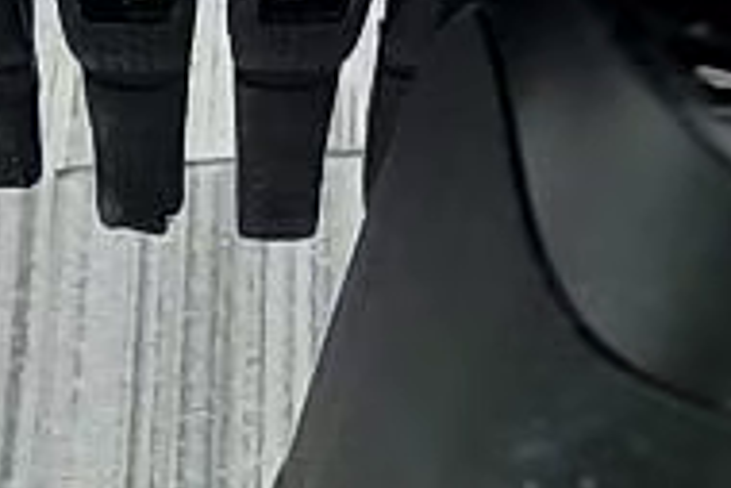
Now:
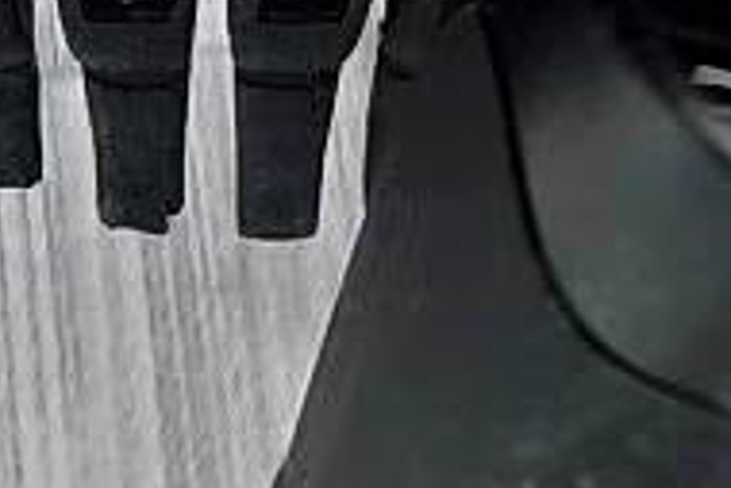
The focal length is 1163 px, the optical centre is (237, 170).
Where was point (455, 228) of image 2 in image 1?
on the gripper
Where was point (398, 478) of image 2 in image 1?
on the gripper
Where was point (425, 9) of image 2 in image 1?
on the gripper
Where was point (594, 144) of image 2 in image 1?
on the gripper
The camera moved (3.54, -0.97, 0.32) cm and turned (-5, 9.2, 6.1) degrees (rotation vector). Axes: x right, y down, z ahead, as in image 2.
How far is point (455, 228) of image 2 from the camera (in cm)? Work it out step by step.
In image 1: it moves with the camera, so can't triangulate
Depth ≈ 6.5 cm
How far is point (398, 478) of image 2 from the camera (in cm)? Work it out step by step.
In image 1: it moves with the camera, so can't triangulate
Depth ≈ 7.5 cm
